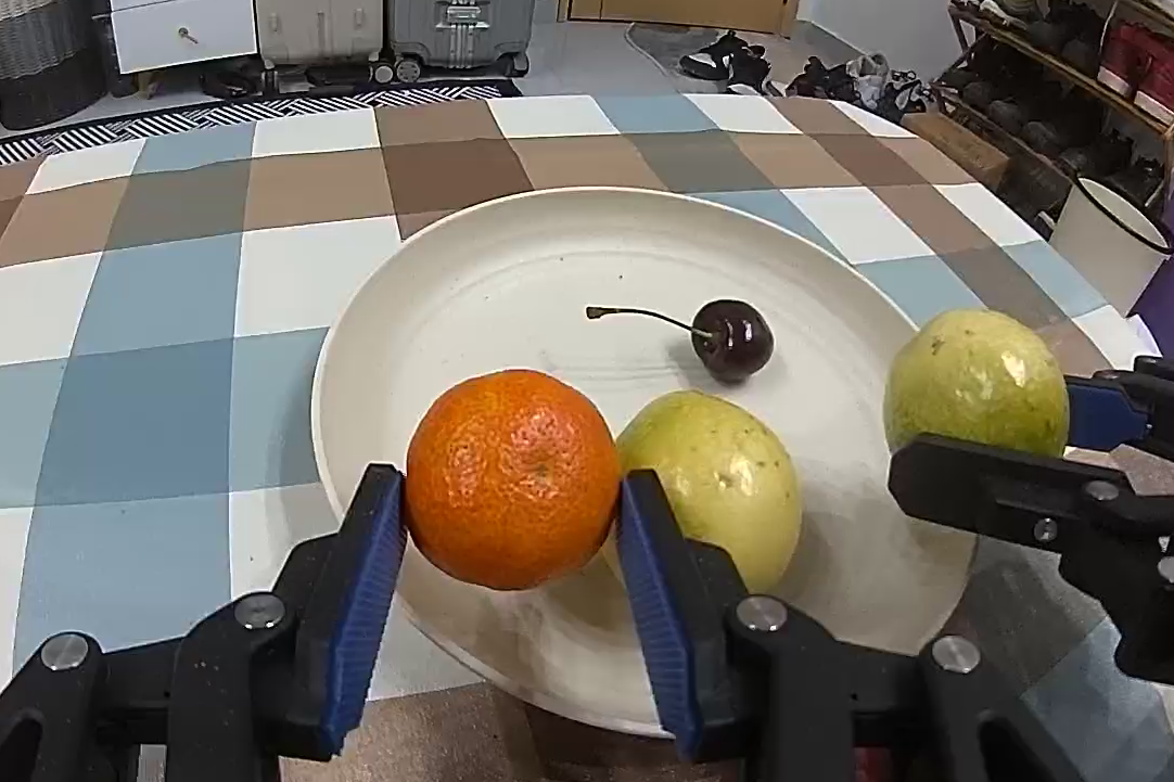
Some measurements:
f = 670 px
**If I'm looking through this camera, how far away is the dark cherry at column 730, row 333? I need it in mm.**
About 203 millimeters

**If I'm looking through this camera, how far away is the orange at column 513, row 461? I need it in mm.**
About 110 millimeters

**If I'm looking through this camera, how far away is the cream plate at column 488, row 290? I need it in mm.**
About 230 millimeters

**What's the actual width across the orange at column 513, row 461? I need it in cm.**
About 3.8 centimeters

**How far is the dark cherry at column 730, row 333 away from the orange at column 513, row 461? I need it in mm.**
About 117 millimeters

